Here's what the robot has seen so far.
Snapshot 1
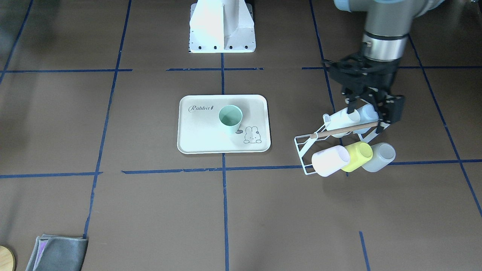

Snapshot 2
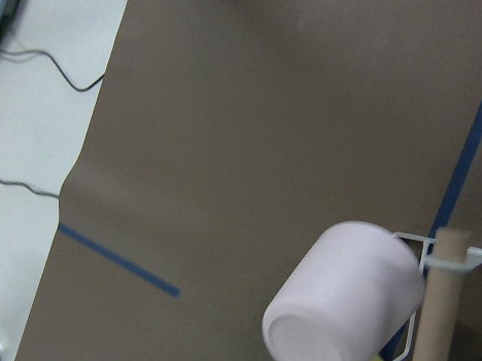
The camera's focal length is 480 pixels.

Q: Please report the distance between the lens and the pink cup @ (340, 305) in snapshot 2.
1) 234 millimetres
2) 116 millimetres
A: 1
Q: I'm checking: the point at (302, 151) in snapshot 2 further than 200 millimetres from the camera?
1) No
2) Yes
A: 2
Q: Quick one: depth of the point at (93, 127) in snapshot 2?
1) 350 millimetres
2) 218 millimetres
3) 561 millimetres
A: 3
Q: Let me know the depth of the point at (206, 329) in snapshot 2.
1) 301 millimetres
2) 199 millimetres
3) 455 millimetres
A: 3
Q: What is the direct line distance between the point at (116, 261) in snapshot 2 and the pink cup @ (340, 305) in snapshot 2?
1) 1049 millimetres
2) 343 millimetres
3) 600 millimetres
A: 2
